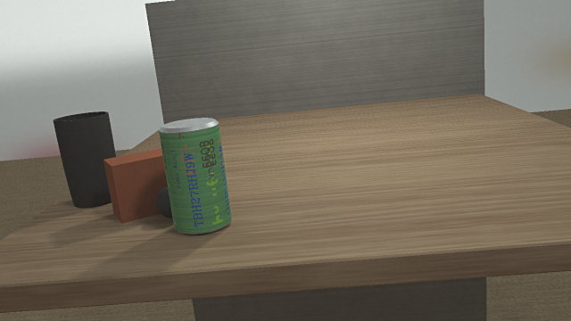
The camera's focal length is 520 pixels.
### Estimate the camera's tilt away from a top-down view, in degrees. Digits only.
76

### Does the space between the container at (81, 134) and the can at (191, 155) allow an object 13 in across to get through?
no

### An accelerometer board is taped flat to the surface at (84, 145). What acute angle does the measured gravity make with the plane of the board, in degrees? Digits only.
1

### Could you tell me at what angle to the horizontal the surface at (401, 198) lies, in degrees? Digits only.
0

